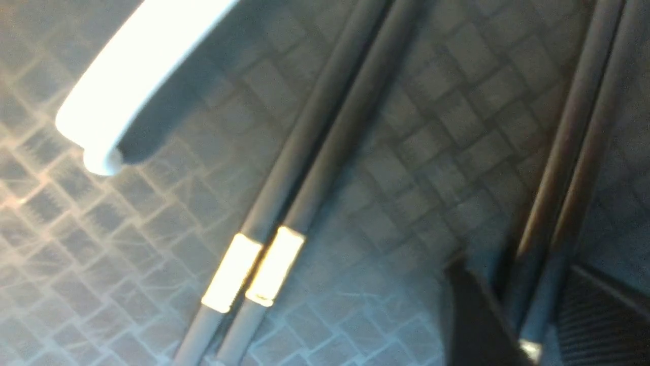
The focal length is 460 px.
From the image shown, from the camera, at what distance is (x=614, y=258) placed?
114 millimetres

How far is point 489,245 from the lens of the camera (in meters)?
0.112

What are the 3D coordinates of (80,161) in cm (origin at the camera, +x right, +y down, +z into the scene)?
(-5.8, -0.7, 10.6)

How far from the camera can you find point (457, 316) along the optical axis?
0.091 m

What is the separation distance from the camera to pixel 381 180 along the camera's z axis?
0.109 metres

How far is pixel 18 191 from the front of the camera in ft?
0.355

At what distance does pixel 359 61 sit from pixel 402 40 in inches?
0.41

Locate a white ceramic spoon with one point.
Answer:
(141, 77)

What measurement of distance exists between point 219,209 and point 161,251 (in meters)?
0.018

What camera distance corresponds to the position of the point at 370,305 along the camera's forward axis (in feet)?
0.382

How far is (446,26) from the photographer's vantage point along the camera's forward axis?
10.0 centimetres

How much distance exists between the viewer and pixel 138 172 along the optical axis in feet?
0.352

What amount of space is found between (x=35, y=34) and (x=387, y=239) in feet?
0.298

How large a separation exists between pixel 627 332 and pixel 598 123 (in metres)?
0.046

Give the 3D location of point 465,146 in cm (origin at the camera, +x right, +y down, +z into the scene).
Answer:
(3.0, -1.0, 10.7)
